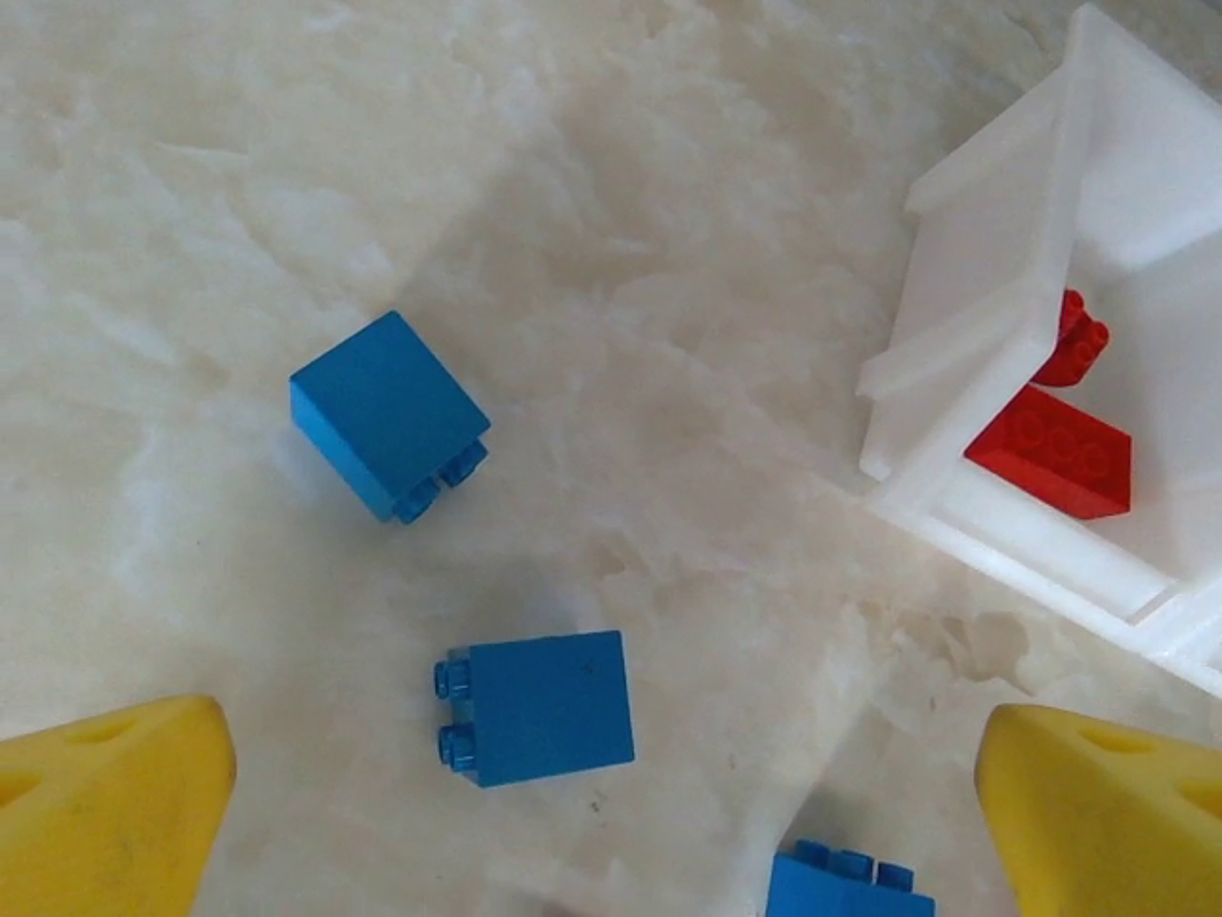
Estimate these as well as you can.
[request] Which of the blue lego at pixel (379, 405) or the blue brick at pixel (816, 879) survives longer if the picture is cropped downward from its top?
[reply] the blue brick
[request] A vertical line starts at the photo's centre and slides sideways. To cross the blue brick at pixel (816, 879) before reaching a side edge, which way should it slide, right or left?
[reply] right
